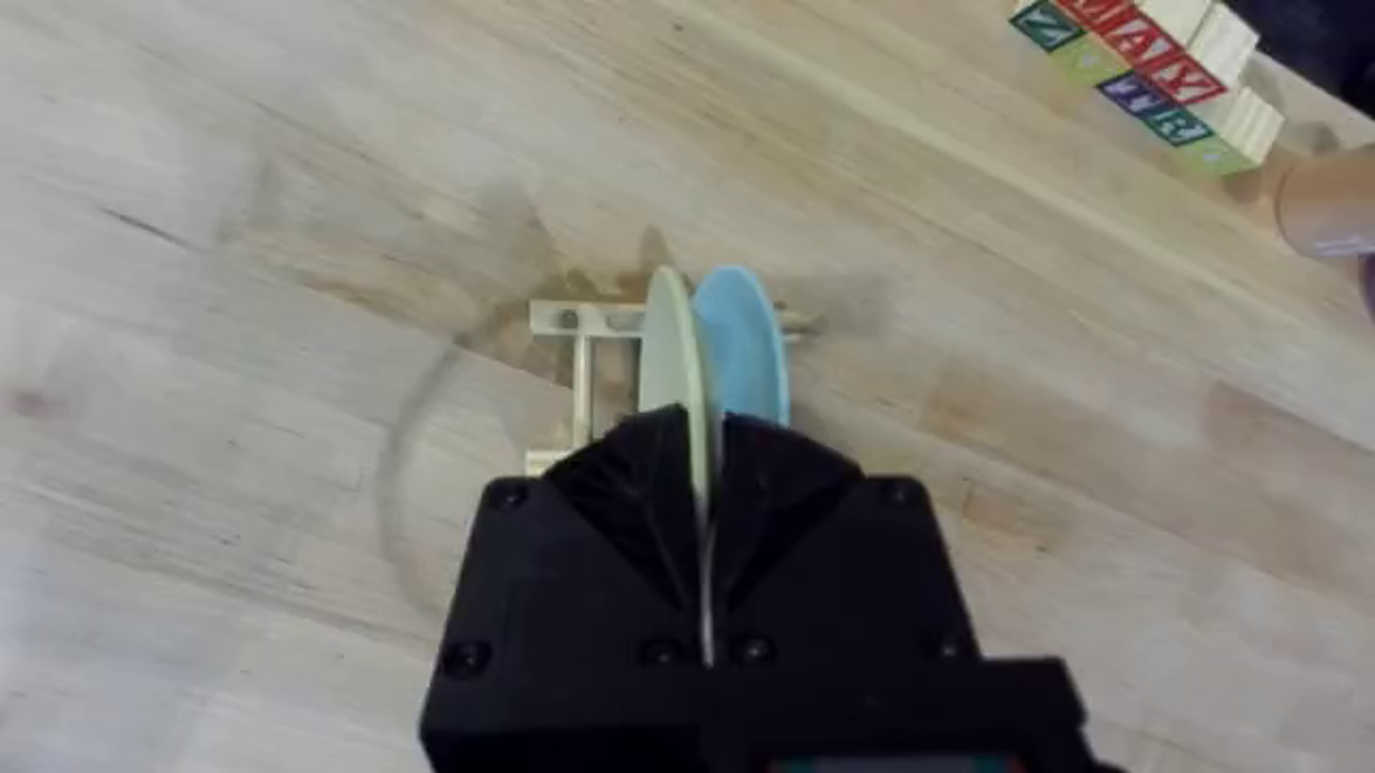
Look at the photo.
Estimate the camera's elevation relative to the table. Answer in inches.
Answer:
14.6 in
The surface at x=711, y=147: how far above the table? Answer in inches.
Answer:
0.0 in
